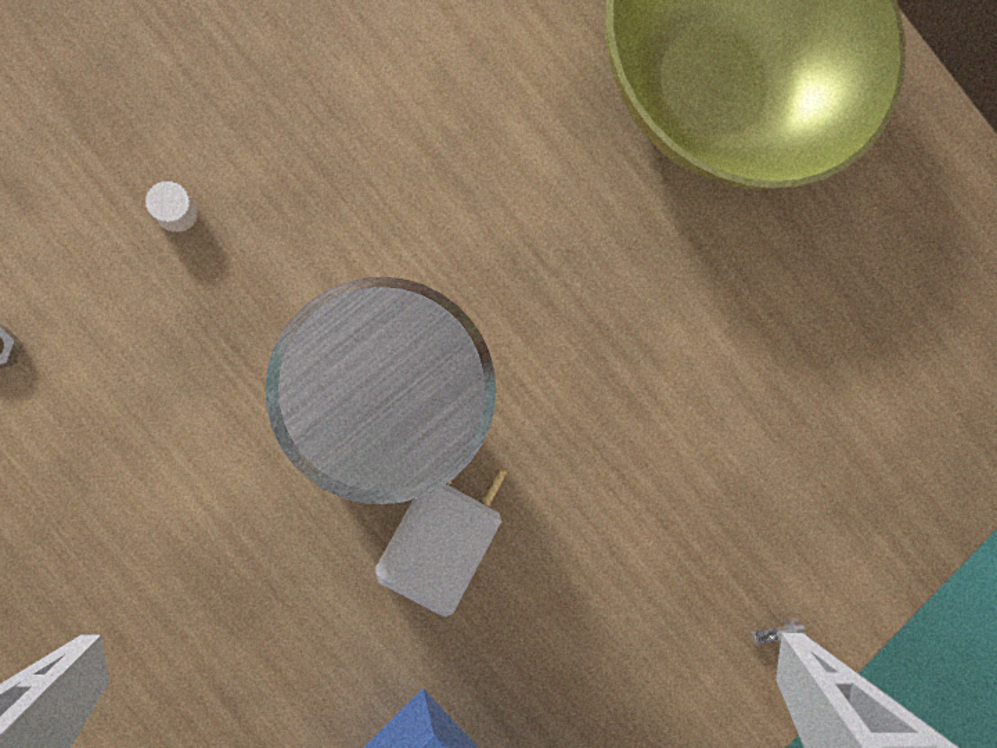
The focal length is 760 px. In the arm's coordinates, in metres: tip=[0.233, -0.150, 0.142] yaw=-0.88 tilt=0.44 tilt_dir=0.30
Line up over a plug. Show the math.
Plug: at (441, 546)
Going straight down, the gripper lands at: (395, 525)
Offset right in the image: about 0.017 m
Offset up in the image: about -0.006 m
Image right, in the arm's axes = (cos(yaw), sin(yaw)) = (cos(-0.88), sin(-0.88)) = (0.637, -0.771)
Image up, in the arm's axes = (-sin(yaw), cos(yaw)) = (0.771, 0.637)
Move = offset right * image right + offset up * image up = 0.017 * (0.637, -0.771) + (-0.006) * (0.771, 0.637) = (0.006, -0.017) m
Goal = tip + move = (0.233, -0.150) + (0.006, -0.017) = (0.239, -0.167) m
Length of the move = sqrt(0.006^2 + (-0.017)^2) = 0.018 m
Already lined up (within 0.02 m)? 0.018 < 0.02, so yes
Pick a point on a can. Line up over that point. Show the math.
Can: at (380, 389)
Going straight down, the gripper lands at: (395, 525)
Offset right in the image: about -0.009 m
Offset up in the image: about 0.049 m
Image right, in the arm's axes = (cos(yaw), sin(yaw)) = (cos(-0.88), sin(-0.88)) = (0.637, -0.771)
Image up, in the arm's axes = (-sin(yaw), cos(yaw)) = (0.771, 0.637)
Move = offset right * image right + offset up * image up = -0.009 * (0.637, -0.771) + 0.049 * (0.771, 0.637) = (0.032, 0.038) m
Goal = tip + move = (0.233, -0.150) + (0.032, 0.038) = (0.265, -0.112) m
Length of the move = sqrt(0.032^2 + 0.038^2) = 0.050 m
Already lined up (within 0.02 m)? 0.050 >= 0.02, so no
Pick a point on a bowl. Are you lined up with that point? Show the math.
Bowl: at (759, 82)
Going straight down, the gripper lands at: (395, 525)
Offset right in the image: about 0.179 m
Offset up in the image: about 0.213 m
Image right, in the arm's axes = (cos(yaw), sin(yaw)) = (cos(-0.88), sin(-0.88)) = (0.637, -0.771)
Image up, in the arm's axes = (-sin(yaw), cos(yaw)) = (0.771, 0.637)
Move = offset right * image right + offset up * image up = 0.179 * (0.637, -0.771) + 0.213 * (0.771, 0.637) = (0.278, -0.002) m
Goal = tip + move = (0.233, -0.150) + (0.278, -0.002) = (0.511, -0.152) m
Length of the move = sqrt(0.278^2 + (-0.002)^2) = 0.278 m
Lined up (within 0.02 m)? 0.278 >= 0.02, so no
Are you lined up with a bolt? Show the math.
Bolt: at (776, 632)
Going straight down, the gripper lands at: (395, 525)
Offset right in the image: about 0.173 m
Offset up in the image: about -0.052 m
Image right, in the arm's axes = (cos(yaw), sin(yaw)) = (cos(-0.88), sin(-0.88)) = (0.637, -0.771)
Image up, in the arm's axes = (-sin(yaw), cos(yaw)) = (0.771, 0.637)
Move = offset right * image right + offset up * image up = 0.173 * (0.637, -0.771) + (-0.052) * (0.771, 0.637) = (0.070, -0.167) m
Goal = tip + move = (0.233, -0.150) + (0.070, -0.167) = (0.303, -0.317) m
Length of the move = sqrt(0.070^2 + (-0.167)^2) = 0.181 m
Lined up (within 0.02 m)? 0.181 >= 0.02, so no
